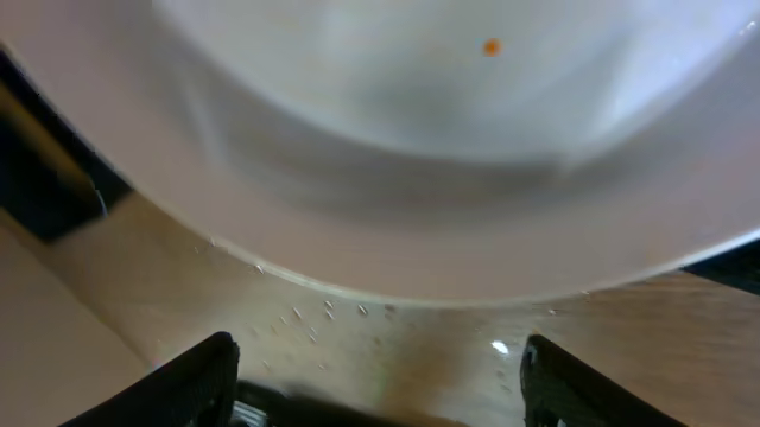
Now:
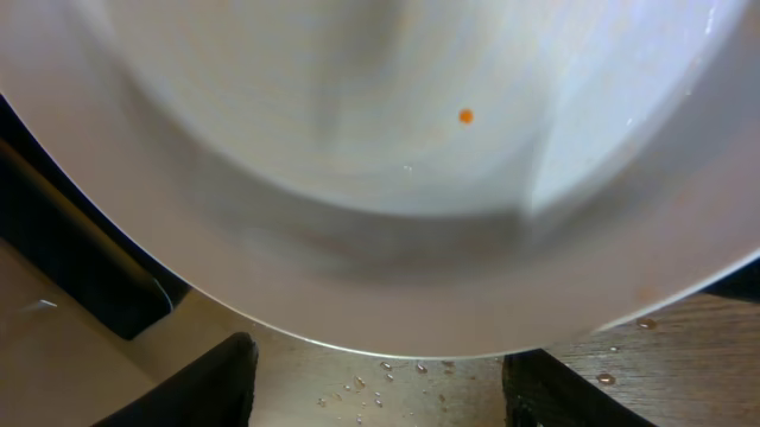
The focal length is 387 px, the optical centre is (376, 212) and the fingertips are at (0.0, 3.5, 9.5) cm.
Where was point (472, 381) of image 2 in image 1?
[408, 327]
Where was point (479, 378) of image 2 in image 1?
[416, 326]
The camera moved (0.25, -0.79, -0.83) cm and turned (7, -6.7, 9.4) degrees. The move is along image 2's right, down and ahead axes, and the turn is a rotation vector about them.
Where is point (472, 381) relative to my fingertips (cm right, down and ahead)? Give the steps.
In image 1: (408, 327)
Lens distortion: small
Without the rotation = (408, 327) rotated by (-7, 6.7, -9.4) degrees = (480, 372)
Disparity in y = 372 - 381 = -9 px, too small to triangulate
Depth: about 18.2 cm
Right of the camera = (x - centre x) * depth / focal length = (472 - 376) * 18.2 / 387 = 4.5 cm
Down from the camera = (y - centre y) * depth / focal length = (381 - 212) * 18.2 / 387 = 7.9 cm
From the fingertips = (right, down, depth) - fingertips = (4.5, 7.9, 18.2) - (0.0, 3.5, 9.5) = (4.5, 4.4, 8.7) cm
Is that point where the fingertips would close? no
